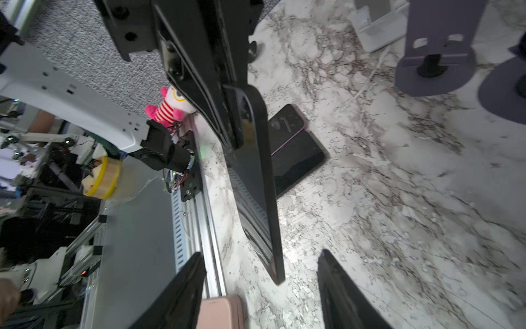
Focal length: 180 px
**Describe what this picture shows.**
A robot gripper holds a thin dark slab over a marble-patterned surface, with dark rectangular objects, grey stands and a small striped toy nearby.

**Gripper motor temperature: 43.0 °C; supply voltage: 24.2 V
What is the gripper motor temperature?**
43.0 °C

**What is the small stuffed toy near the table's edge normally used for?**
Playing or decoration

**How big is the gap between the gripper tips and the phone stand at column 440, row 28? In metres, please. Use a full sentence.**
From the fingertips, the distance to the phone stand at column 440, row 28 comes to 0.291 m.

